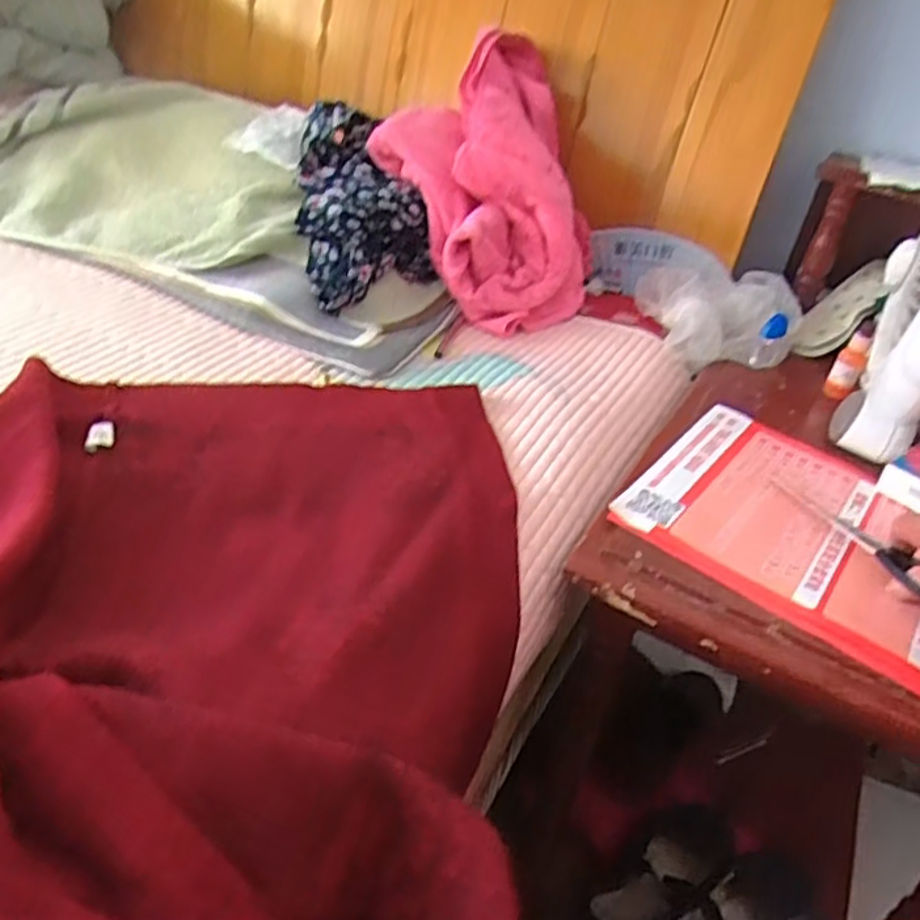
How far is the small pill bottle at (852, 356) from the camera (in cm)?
70.1
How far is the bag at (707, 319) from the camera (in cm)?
77.1
